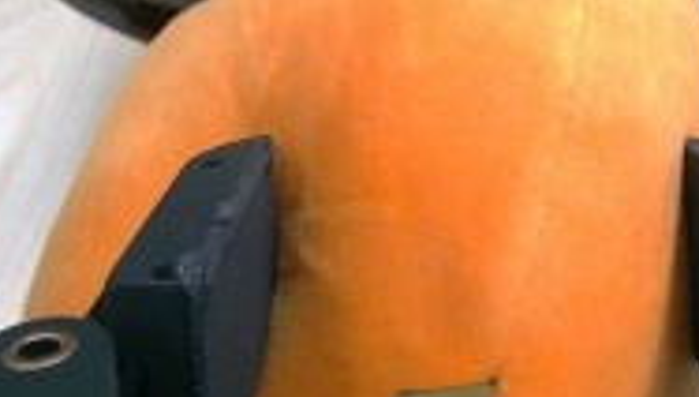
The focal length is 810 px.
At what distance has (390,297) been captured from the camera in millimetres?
80

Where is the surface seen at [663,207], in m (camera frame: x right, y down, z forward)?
(0.034, 0.001, 0.087)

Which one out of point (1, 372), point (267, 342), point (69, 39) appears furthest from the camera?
point (69, 39)

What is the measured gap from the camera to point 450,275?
0.259ft

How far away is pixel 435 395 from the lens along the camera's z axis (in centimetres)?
7.6

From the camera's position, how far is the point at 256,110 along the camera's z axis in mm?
95

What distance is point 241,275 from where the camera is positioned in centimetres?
7.6

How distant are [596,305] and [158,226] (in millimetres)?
43

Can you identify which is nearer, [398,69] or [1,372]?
[1,372]

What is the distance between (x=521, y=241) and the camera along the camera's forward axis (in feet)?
0.260

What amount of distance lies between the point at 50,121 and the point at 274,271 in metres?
0.171

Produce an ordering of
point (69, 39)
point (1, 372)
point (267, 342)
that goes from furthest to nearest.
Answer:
point (69, 39), point (267, 342), point (1, 372)

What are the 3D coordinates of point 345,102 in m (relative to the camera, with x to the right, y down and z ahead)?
(0.000, -0.010, 0.087)

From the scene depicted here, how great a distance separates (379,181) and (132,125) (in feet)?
0.124

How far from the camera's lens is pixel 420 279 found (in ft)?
0.261

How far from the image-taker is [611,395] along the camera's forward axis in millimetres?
80

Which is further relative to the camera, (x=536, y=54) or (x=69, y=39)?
(x=69, y=39)

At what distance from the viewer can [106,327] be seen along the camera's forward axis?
2.64 inches

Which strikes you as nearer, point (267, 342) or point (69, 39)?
point (267, 342)

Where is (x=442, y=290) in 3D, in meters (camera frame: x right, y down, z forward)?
(0.009, 0.009, 0.079)

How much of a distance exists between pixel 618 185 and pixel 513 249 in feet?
0.047

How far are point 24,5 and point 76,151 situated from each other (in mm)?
67
